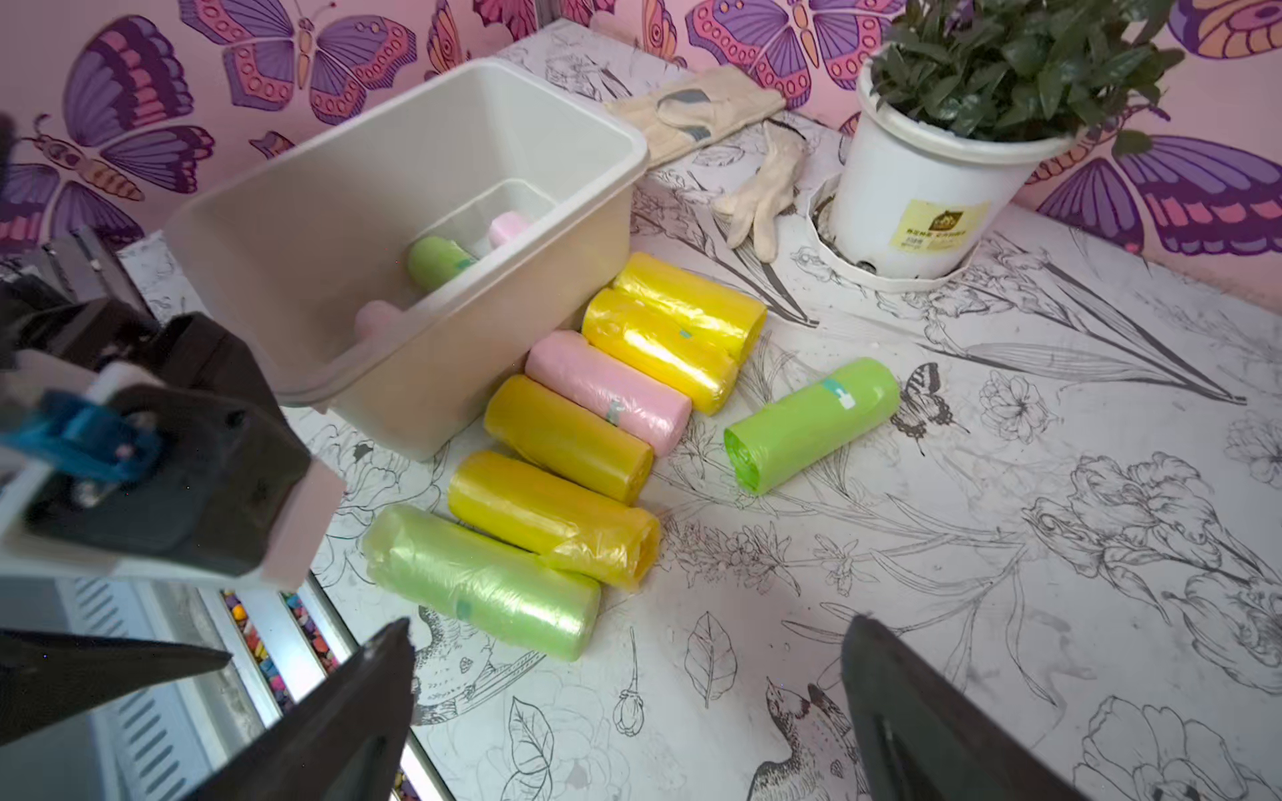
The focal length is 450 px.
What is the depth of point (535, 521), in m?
0.294
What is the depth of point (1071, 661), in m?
0.283
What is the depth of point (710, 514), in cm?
33.9
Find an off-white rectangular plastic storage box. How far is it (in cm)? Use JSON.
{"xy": [430, 374], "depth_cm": 29.5}
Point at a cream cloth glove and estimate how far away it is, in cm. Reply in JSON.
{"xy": [694, 109], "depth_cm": 58.0}
